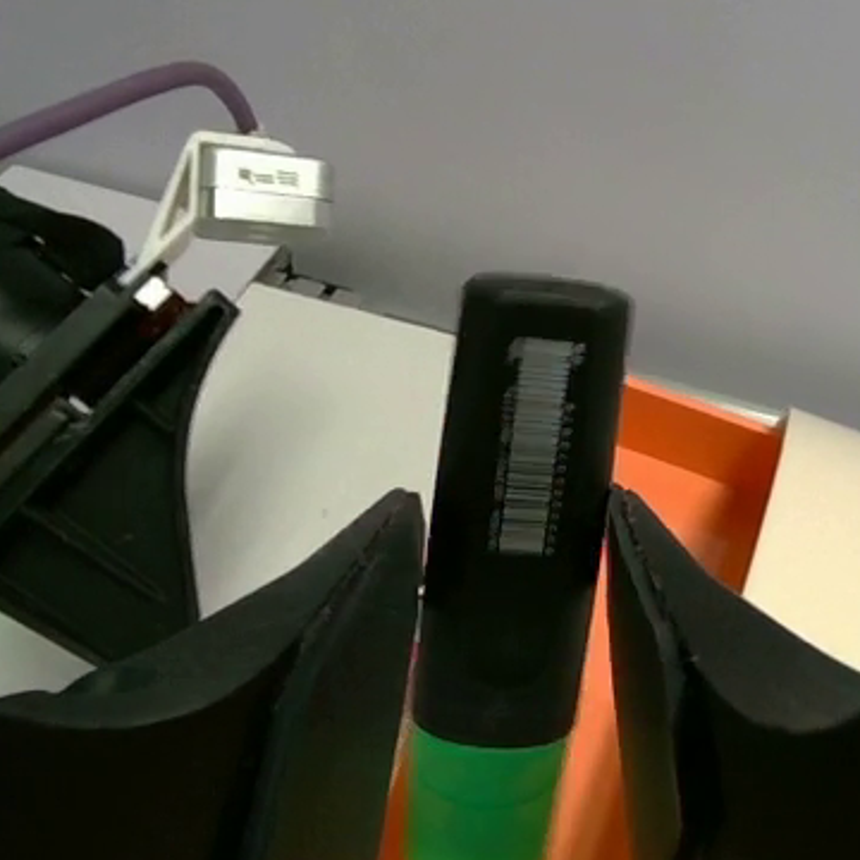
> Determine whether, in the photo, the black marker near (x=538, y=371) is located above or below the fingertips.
above
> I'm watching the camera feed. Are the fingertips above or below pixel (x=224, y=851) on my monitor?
above
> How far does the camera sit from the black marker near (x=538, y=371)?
about 0.131 m
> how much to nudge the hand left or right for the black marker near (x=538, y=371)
right: 0.004 m
